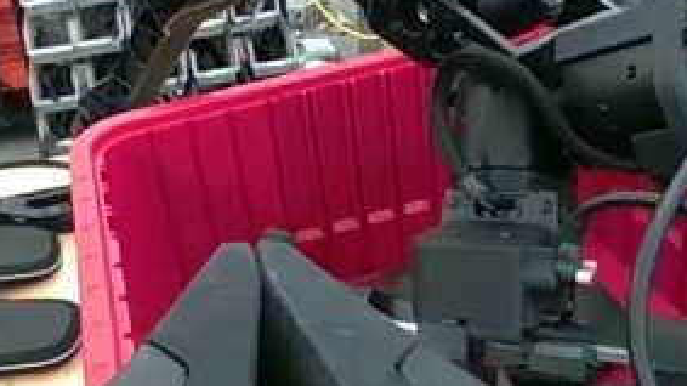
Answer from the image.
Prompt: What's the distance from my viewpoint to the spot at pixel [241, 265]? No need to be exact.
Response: 94 mm

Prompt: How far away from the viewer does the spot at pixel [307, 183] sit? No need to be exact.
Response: 656 mm

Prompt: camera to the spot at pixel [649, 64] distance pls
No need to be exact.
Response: 328 mm

